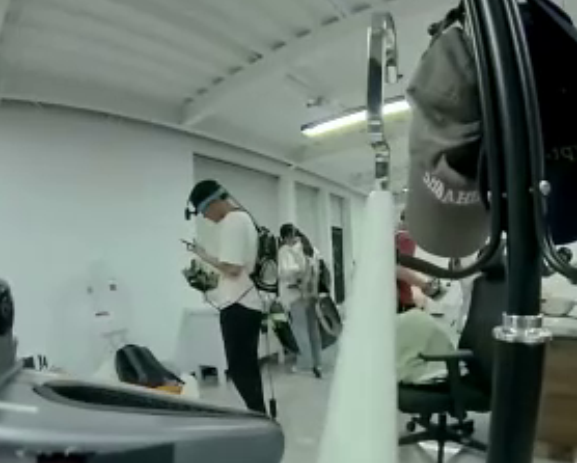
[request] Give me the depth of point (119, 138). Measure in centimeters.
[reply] Approx. 315.8 centimeters.
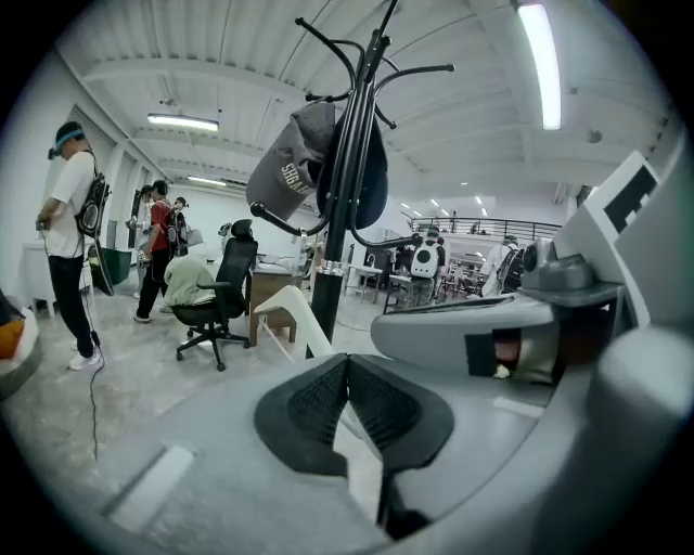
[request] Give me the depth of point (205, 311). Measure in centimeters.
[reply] Approx. 104.5 centimeters.
